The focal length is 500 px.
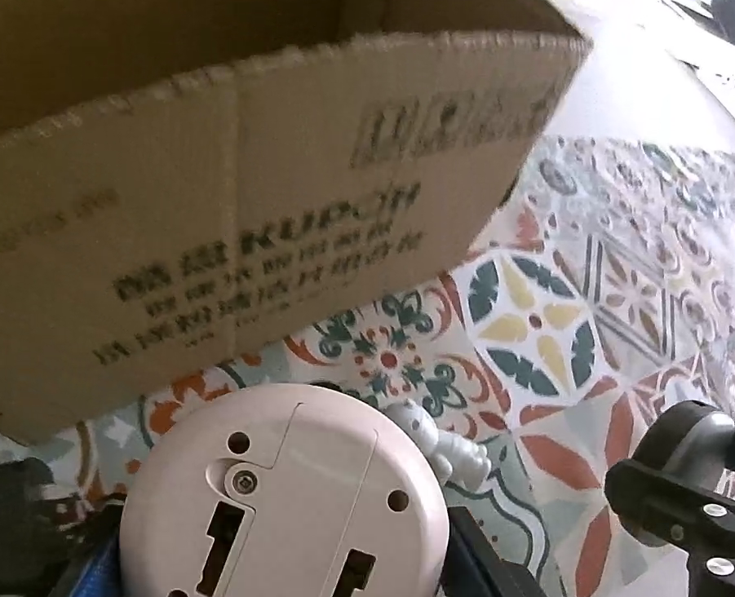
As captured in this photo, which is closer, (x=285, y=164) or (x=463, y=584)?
(x=463, y=584)

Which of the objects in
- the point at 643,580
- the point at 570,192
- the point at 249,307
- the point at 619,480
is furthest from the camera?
the point at 570,192

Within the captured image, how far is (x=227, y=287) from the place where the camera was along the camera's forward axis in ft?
0.526

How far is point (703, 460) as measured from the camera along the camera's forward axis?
0.139 m

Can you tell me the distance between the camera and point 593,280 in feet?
0.982

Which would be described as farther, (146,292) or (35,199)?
(146,292)

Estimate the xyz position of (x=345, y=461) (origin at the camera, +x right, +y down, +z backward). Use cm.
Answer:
(-0.4, 3.1, -9.3)

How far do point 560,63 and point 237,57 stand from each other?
174 millimetres

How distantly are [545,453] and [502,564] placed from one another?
16.0 centimetres

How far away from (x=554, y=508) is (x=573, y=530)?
16 millimetres

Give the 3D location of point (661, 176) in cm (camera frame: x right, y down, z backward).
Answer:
(27.3, -12.2, -39.8)

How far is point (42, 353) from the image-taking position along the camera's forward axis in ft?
0.418

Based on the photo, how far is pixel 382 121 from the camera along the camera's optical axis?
131mm

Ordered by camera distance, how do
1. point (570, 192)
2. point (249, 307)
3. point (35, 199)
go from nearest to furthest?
point (35, 199), point (249, 307), point (570, 192)

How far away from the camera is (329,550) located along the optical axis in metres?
0.086

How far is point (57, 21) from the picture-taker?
0.167 metres

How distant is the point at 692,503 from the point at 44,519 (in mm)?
222

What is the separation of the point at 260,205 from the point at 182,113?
4.4 cm

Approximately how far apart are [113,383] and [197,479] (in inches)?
4.15

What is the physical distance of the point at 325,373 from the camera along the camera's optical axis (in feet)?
0.743

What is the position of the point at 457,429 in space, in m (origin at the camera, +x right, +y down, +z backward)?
(0.043, 0.060, -0.227)

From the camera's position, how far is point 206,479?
0.087m
